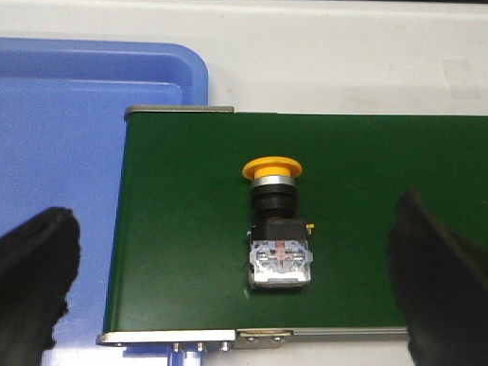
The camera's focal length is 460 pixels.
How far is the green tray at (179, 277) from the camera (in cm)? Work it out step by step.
Physical size ≈ 14.8 cm
Edge pixels: (321, 115), (321, 336)
Size in the image = 336 - 115 = 221 px
Distance from the camera = focal length × physical size / size in the image = 460 × 14.8 / 221 = 30.8 cm
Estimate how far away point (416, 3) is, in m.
0.495
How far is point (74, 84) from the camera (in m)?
0.420
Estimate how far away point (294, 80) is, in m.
0.438
